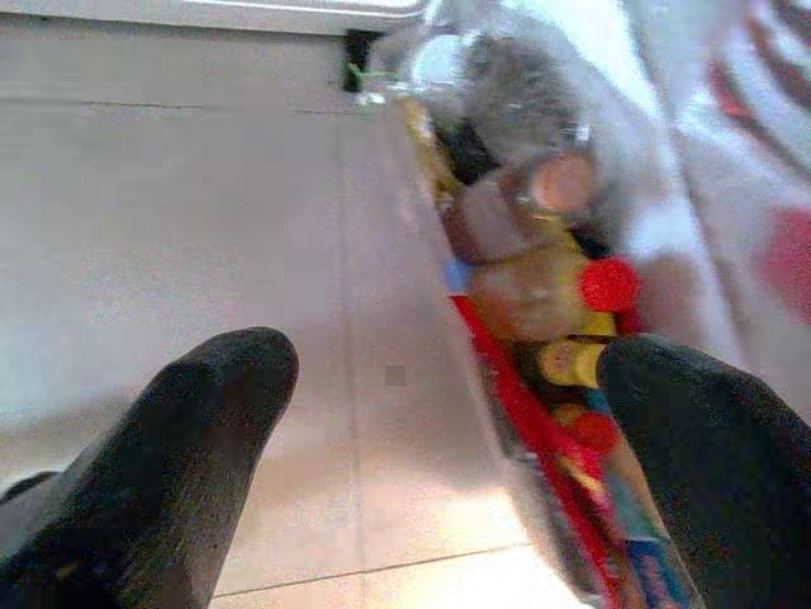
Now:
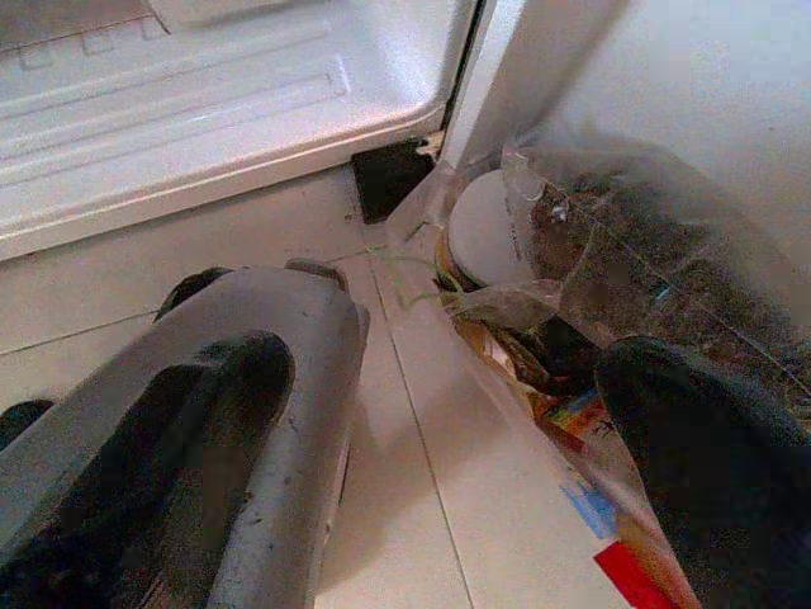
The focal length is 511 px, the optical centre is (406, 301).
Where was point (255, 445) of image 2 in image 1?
on the gripper
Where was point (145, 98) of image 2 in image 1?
out of view
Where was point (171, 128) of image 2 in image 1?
out of view
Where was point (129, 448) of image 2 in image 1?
on the gripper
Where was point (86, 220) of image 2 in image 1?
out of view
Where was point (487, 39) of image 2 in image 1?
out of view
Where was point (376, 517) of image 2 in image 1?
[274, 305]
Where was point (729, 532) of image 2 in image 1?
on the gripper
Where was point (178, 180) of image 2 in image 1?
out of view
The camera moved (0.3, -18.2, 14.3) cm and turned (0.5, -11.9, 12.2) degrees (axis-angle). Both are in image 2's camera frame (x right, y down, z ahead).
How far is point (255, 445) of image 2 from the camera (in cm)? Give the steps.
In image 1: it moves with the camera, so can't triangulate
Depth by eye ≈ 9.4 cm
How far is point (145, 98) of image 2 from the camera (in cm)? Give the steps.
In image 1: out of view, so can't triangulate
Depth by eye ≈ 40.5 cm
